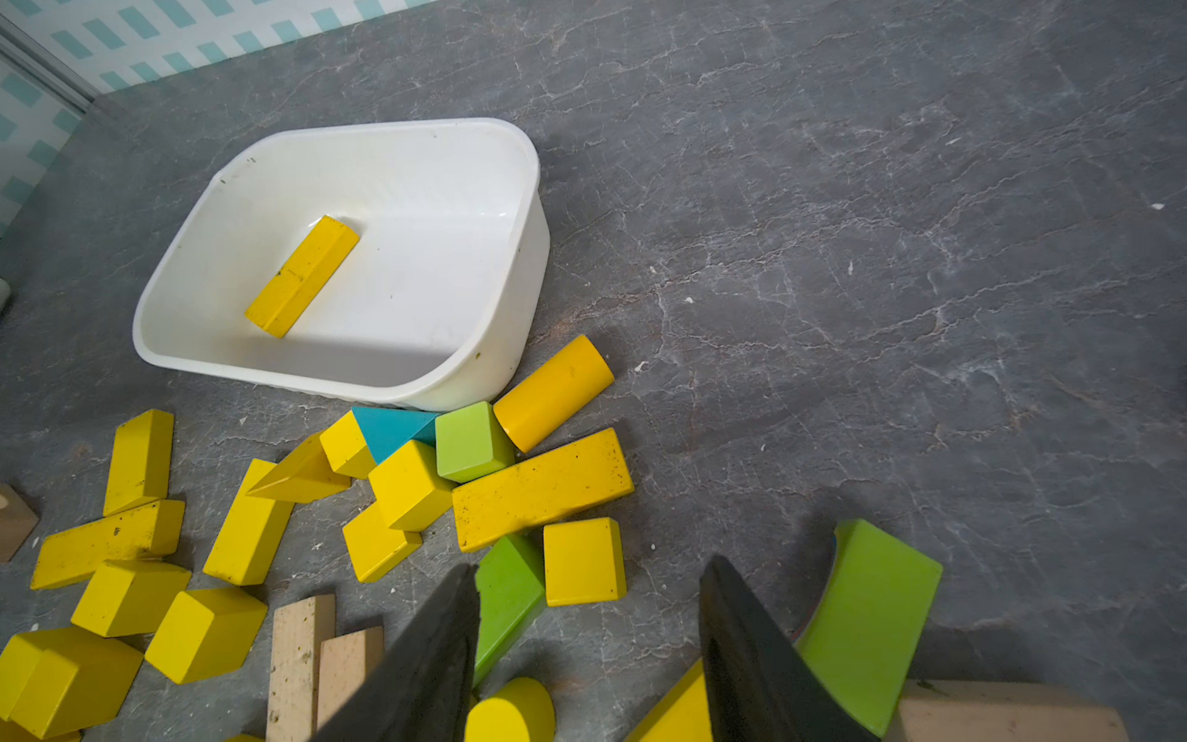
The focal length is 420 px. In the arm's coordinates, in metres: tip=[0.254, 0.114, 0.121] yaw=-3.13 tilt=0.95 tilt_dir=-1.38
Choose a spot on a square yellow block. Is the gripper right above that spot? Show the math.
Square yellow block: at (582, 561)
Spot straight below the gripper: (643, 589)
Error right in the image ~ -0.022 m
Error up in the image ~ 0.010 m
Image right, in the arm's axes = (cos(yaw), sin(yaw)) = (cos(-3.13), sin(-3.13)) = (-1.000, -0.012)
Image up, in the arm's axes = (-sin(yaw), cos(yaw)) = (0.012, -1.000)
Move = error right * image right + error up * image up = -0.022 * (-1.000, -0.012) + 0.010 * (0.012, -1.000) = (0.022, -0.010) m
Goal = tip + move = (0.254, 0.114) + (0.022, -0.010) = (0.276, 0.104) m
Distance to move = sqrt(0.022**2 + (-0.010)**2) = 0.024 m
Lined up (within 0.02 m)? 0.024 >= 0.02, so no
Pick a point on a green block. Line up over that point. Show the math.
Green block: at (508, 592)
Spot straight below the gripper: (643, 589)
Error right in the image ~ -0.055 m
Error up in the image ~ -0.001 m
Image right, in the arm's axes = (cos(yaw), sin(yaw)) = (cos(-3.13), sin(-3.13)) = (-1.000, -0.012)
Image up, in the arm's axes = (-sin(yaw), cos(yaw)) = (0.012, -1.000)
Move = error right * image right + error up * image up = -0.055 * (-1.000, -0.012) + (-0.001) * (0.012, -1.000) = (0.055, 0.002) m
Goal = tip + move = (0.254, 0.114) + (0.055, 0.002) = (0.309, 0.116) m
Distance to move = sqrt(0.055**2 + 0.002**2) = 0.055 m
Lined up already (within 0.02 m)? 0.055 >= 0.02, so no
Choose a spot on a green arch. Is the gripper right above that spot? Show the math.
Green arch: at (867, 616)
Spot straight below the gripper: (643, 589)
Error right in the image ~ 0.082 m
Error up in the image ~ -0.007 m
Image right, in the arm's axes = (cos(yaw), sin(yaw)) = (cos(-3.13), sin(-3.13)) = (-1.000, -0.012)
Image up, in the arm's axes = (-sin(yaw), cos(yaw)) = (0.012, -1.000)
Move = error right * image right + error up * image up = 0.082 * (-1.000, -0.012) + (-0.007) * (0.012, -1.000) = (-0.082, 0.006) m
Goal = tip + move = (0.254, 0.114) + (-0.082, 0.006) = (0.172, 0.120) m
Distance to move = sqrt((-0.082)**2 + 0.006**2) = 0.082 m
Lined up (within 0.02 m)? 0.082 >= 0.02, so no
